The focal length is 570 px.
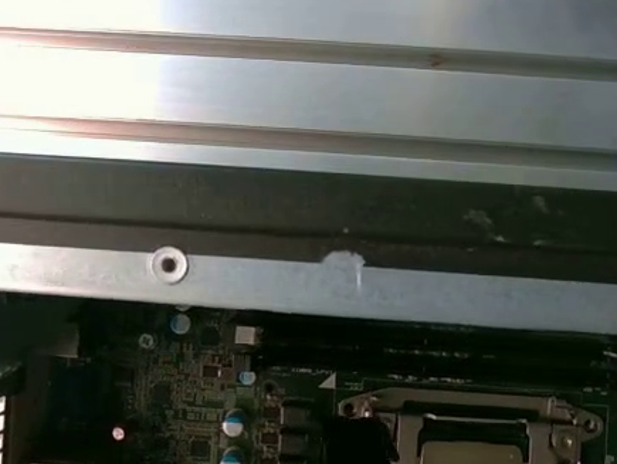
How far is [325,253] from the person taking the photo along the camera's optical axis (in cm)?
7.4

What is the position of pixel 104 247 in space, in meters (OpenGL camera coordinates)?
(-0.027, -0.002, -0.075)

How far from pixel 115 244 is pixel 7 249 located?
0.015 meters

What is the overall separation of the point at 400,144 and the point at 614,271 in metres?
0.180

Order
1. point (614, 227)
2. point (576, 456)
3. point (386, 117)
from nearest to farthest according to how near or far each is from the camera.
point (614, 227), point (576, 456), point (386, 117)

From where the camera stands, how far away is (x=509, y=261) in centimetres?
7.3

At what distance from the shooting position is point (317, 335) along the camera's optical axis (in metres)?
0.221

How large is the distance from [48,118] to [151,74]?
0.049m

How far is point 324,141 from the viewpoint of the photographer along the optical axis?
24.8 centimetres

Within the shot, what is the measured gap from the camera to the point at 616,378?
21.3cm

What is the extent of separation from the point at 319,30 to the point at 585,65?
11.9 cm

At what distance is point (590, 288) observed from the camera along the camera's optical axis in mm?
72

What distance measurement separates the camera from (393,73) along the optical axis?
0.250 metres

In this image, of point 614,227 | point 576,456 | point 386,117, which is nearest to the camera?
point 614,227

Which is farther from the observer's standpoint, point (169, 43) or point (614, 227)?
point (169, 43)

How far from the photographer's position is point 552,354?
21.7 cm

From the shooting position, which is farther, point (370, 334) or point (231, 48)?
point (231, 48)

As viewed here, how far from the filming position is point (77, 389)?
0.221 metres

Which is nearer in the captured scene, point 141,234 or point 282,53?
point 141,234

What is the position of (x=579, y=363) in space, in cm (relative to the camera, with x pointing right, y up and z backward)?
(10.5, -5.1, -21.6)

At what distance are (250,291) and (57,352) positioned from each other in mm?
154

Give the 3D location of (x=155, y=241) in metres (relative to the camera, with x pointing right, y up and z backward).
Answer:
(-0.020, -0.001, -0.075)

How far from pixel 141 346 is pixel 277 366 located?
2.16 inches
